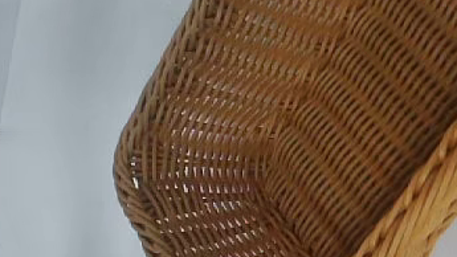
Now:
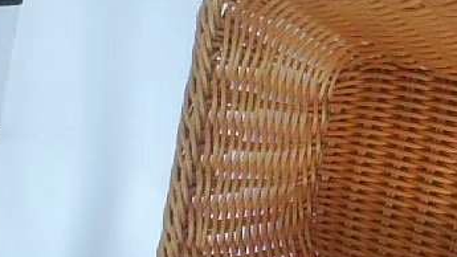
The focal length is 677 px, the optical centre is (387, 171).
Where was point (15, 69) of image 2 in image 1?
[14, 71]
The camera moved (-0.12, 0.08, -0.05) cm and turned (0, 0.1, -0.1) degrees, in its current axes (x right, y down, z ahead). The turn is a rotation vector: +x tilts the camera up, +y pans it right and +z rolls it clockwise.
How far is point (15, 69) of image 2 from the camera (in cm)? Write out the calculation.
Match in image 1: (14, 71)
Lens distortion: too large to triangulate
Depth ≈ 68.1 cm
